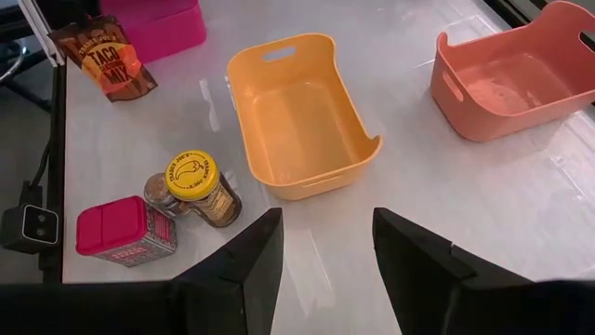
Input: If an object at the centre and the brown packet located at 96,45 were listed from left to right, would the brown packet located at 96,45 be listed after or before the centre object?
Output: Before
Input: Which word wrongly describes where the brown packet located at 96,45 is relative to the yellow-lidded jar located at 197,182, left or right?
Output: Right
Input: If you faced the camera, which of your ears, right or left, would be farther from the yellow-lidded jar located at 197,182?
Output: Left
